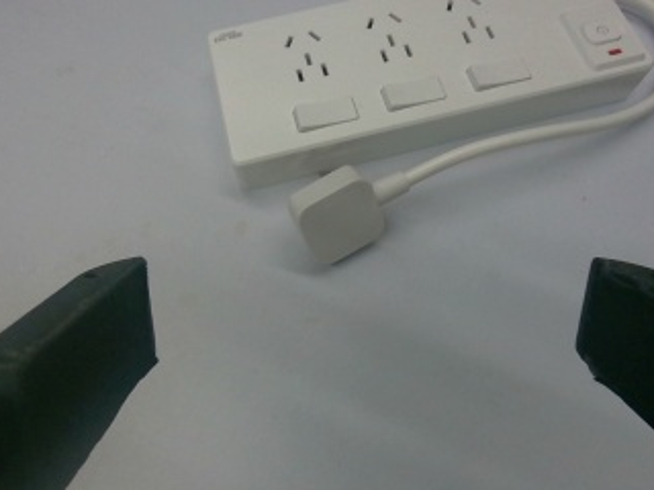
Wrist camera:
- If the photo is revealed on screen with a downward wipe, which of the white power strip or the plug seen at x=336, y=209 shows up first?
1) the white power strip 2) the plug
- 1
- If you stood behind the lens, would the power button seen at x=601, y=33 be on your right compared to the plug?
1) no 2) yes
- 2
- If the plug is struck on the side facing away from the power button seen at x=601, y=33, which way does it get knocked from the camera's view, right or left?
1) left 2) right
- 2
